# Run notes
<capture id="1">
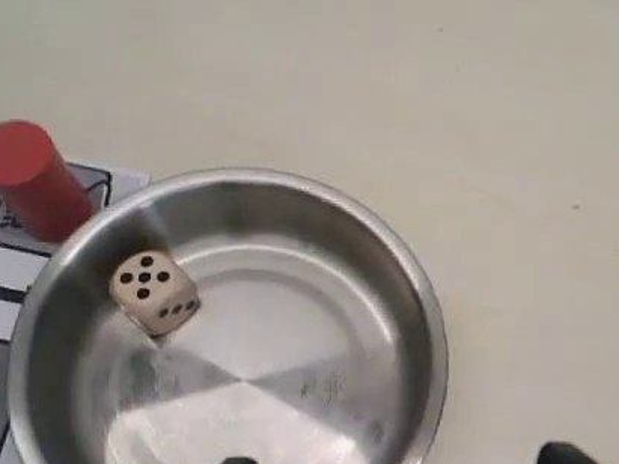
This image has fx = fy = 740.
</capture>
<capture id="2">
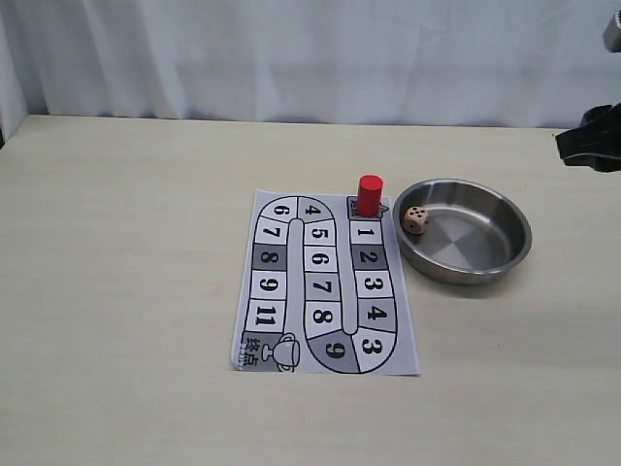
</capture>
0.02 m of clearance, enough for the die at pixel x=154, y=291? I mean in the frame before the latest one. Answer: no
